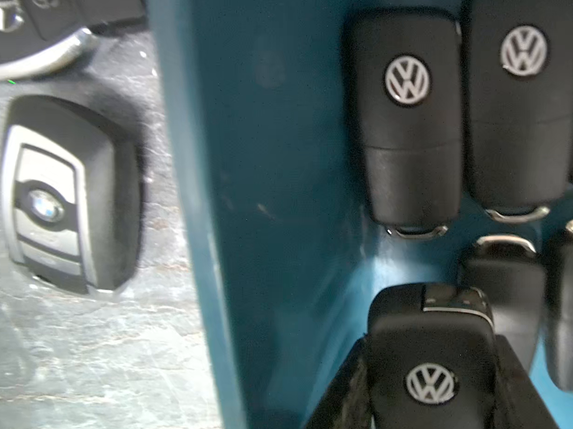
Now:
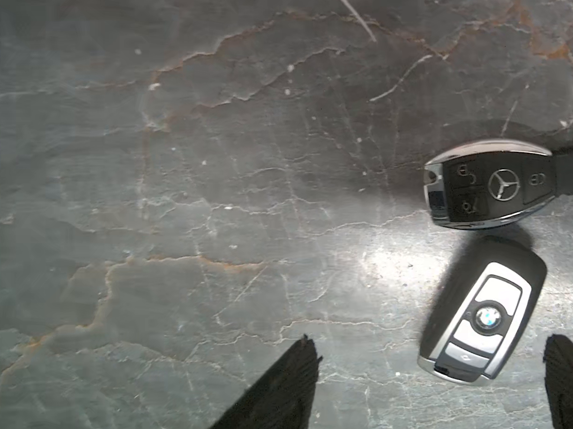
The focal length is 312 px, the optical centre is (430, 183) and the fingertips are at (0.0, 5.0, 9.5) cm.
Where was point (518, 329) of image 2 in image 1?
[94, 223]
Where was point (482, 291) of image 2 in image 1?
[21, 168]
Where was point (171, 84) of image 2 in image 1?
out of view
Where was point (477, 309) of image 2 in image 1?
[25, 193]
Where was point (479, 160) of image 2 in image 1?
out of view
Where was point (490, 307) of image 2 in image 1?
[39, 190]
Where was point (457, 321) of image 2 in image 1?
[10, 210]
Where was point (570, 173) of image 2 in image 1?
out of view
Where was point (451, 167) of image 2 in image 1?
out of view
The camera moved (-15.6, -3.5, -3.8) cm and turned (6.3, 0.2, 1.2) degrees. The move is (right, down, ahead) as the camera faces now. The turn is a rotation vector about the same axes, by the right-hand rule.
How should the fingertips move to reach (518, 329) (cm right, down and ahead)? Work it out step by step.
Match in image 1: (94, 223)
Lens distortion: small
With the camera's turn undone = (94, 223) rotated by (-6.3, -0.2, -1.2) degrees = (86, 266)
Parallax in x = 86 − 518 = -432 px
Pixels from centre = 86 − 430 = -344 px
Depth = (focal length × move right − pixels from centre × move ahead) ÷ parallax = (312 × (-15.6) − (-344) × (-3.8)) ÷ (-432) = (-4867.2 − 1307.2) ÷ (-432) = -6174.4 ÷ (-432) = 14.3 cm
Right of the camera ≈ 4.0 cm
Down from the camera ≈ 6.3 cm
From the fingertips = (right, down, depth) − fingertips = (4.0, 6.3, 14.3) − (0.0, 5.0, 9.5) = (4.0, 1.3, 4.8) cm
Between the fingers? no
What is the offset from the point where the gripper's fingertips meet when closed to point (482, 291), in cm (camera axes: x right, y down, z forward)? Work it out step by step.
Match in image 1: (21, 168)
Lens distortion: small
With the camera's turn undone = (21, 168) rotated by (-6.3, -0.2, -1.2) degrees = (17, 211)
Parallax in x = 17 − 482 = -465 px
Pixels from centre = 17 − 430 = -413 px
Depth = (focal length × move right − pixels from centre × move ahead) ÷ parallax = (312 × (-15.6) − (-413) × (-3.8)) ÷ (-465) = (-4867.2 − 1569.4) ÷ (-465) = -6436.6 ÷ (-465) = 13.8 cm
Right of the camera ≈ 2.3 cm
Down from the camera ≈ 4.5 cm
From the fingertips = (right, down, depth) − fingertips = (2.3, 4.5, 13.8) − (0.0, 5.0, 9.5) = (2.3, -0.5, 4.3) cm
Between the fingers? no
